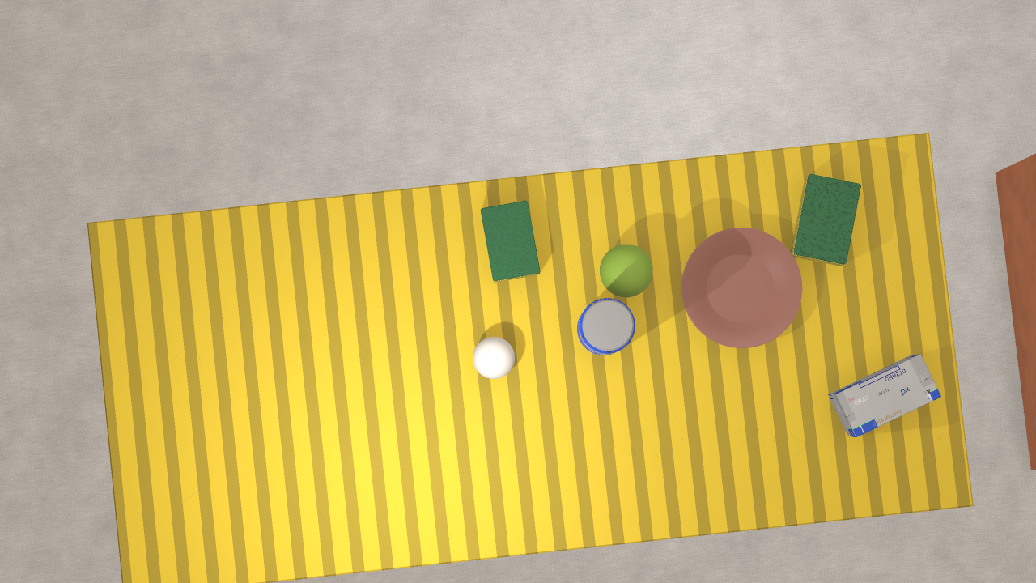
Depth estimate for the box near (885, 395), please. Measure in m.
2.76
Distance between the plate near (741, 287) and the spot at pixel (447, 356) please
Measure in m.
0.41
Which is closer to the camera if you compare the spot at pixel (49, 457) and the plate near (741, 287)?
plate near (741, 287)
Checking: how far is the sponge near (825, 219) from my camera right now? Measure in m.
2.81
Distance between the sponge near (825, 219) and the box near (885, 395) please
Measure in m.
0.25
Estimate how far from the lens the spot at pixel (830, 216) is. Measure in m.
2.81
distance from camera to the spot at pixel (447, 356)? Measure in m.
2.83
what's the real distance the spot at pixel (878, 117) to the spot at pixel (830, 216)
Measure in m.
0.98
